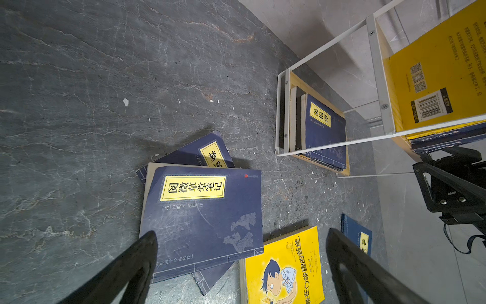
Is it necessary for the dark-covered book @ (x=206, y=152) to move right to become aligned with the motionless gripper? Yes
If someone slid the yellow cartoon book @ (x=281, y=276) over to the yellow label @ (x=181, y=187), would it travel up or down in the frame? Up
Is the navy book @ (x=203, y=206) within 8.7 centimeters of the gripper's fingertips by straight-line distance? No
For a robot that picked up the yellow cartoon book @ (x=281, y=276), which way would it carry it to reach the dark-covered book @ (x=206, y=152), left or right in the frame? Left
Which side of the frame should the yellow label be slid toward to align with the gripper? Right
If the robot picked up the yellow cartoon book @ (x=281, y=276), which way would it have to carry it in the image to reach the dark-covered book @ (x=206, y=152), down or up? Up
